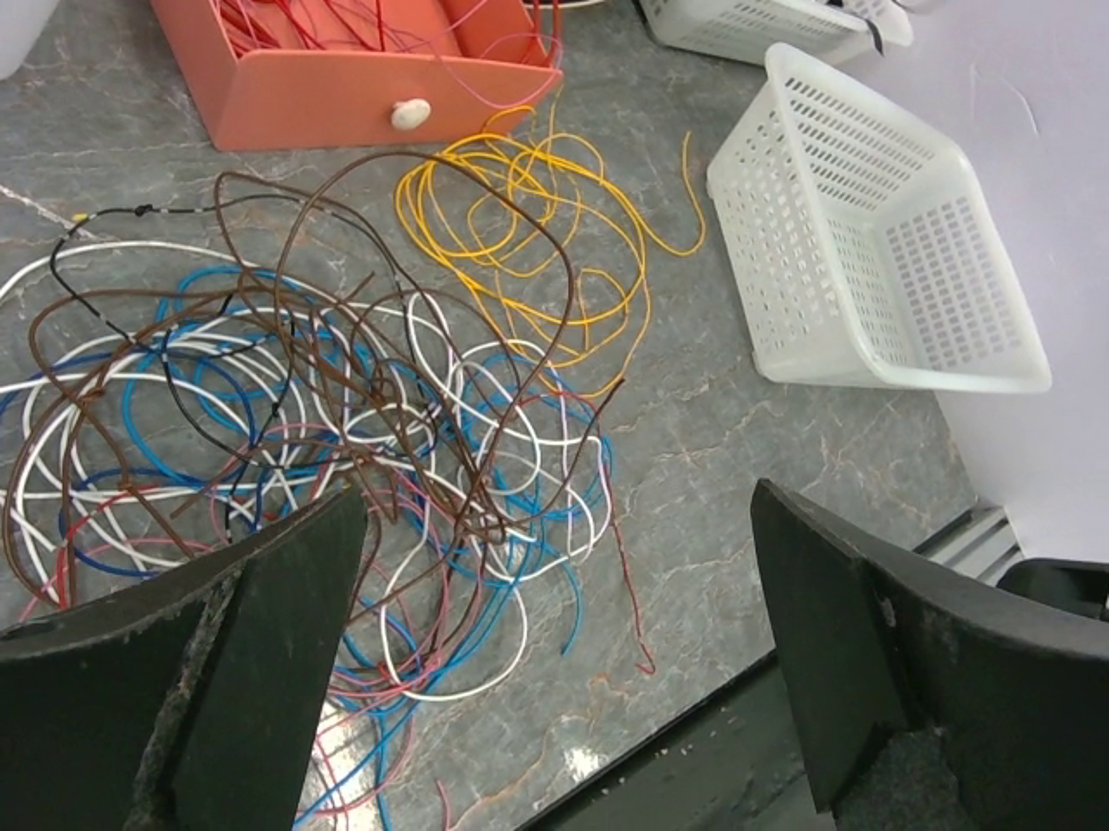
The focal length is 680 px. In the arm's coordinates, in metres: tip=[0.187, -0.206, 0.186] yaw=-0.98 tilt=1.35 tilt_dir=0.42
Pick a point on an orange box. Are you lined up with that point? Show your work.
Orange box: at (267, 99)
Where the gripper would land if it went straight down: (310, 602)
Offset right in the image ≈ -0.062 m
Offset up in the image ≈ 0.207 m
Image right, in the arm's axes = (cos(yaw), sin(yaw)) = (cos(-0.98), sin(-0.98)) = (0.557, -0.830)
Image up, in the arm's axes = (-sin(yaw), cos(yaw)) = (0.830, 0.557)
Move = offset right · image right + offset up · image up = -0.062 · (0.557, -0.830) + 0.207 · (0.830, 0.557) = (0.137, 0.167) m
Goal = tip + move = (0.187, -0.206) + (0.137, 0.167) = (0.324, -0.039) m
Length of the move = √(0.137² + 0.167²) = 0.216 m
Lined up (within 0.02 m)? 0.216 ≥ 0.02, so no
